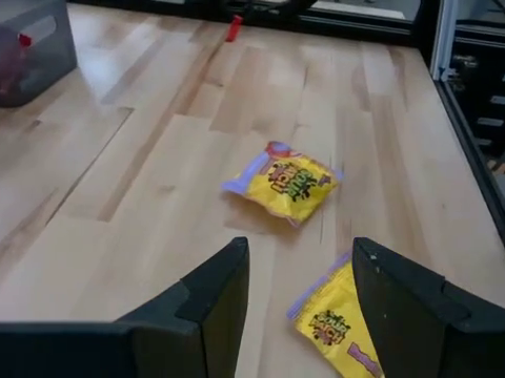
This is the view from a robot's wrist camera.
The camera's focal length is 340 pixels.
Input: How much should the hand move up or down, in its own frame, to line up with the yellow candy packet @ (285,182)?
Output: 0.03 m down.
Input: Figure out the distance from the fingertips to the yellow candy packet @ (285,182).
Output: ~0.17 m.
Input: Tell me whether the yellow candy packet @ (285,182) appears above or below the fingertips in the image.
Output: Above.
